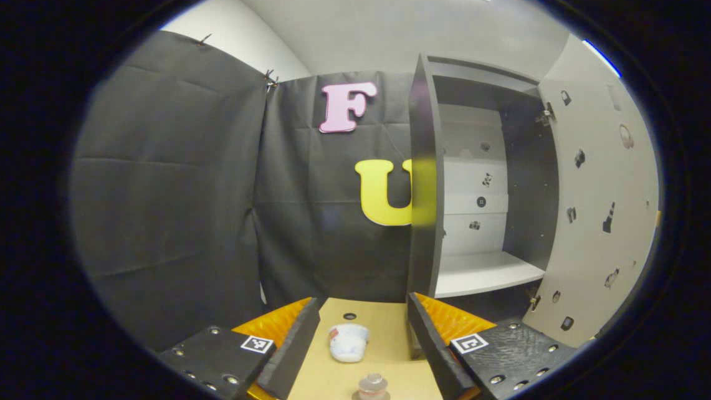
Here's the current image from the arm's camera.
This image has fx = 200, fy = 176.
- What's the camera depth reading for the cabinet near (490, 177)? Use metres.
= 0.611
- Compared with point (498, 278), is point (358, 65) farther from the camera? Return a boolean.
= True
- depth check: point (341, 60) vs point (398, 180), which is farther
= point (341, 60)
